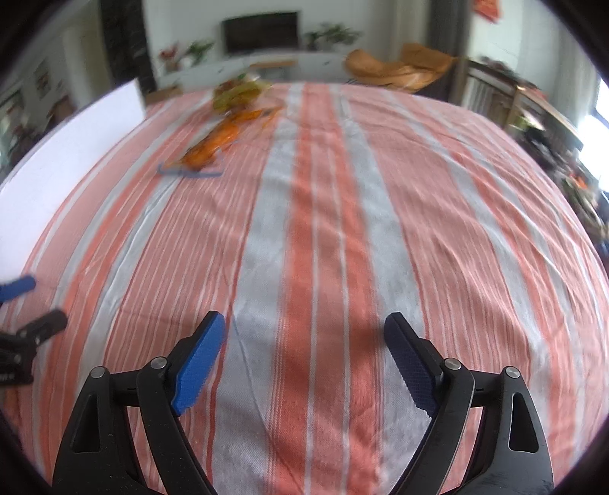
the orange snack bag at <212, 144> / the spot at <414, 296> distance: 0.219 m
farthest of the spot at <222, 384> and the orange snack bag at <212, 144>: the orange snack bag at <212, 144>
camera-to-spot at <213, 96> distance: 0.254 m
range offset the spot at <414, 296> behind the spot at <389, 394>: 0.031 m
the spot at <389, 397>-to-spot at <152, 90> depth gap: 1.929 m
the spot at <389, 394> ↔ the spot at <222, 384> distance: 0.082 m
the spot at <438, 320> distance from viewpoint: 0.114 m
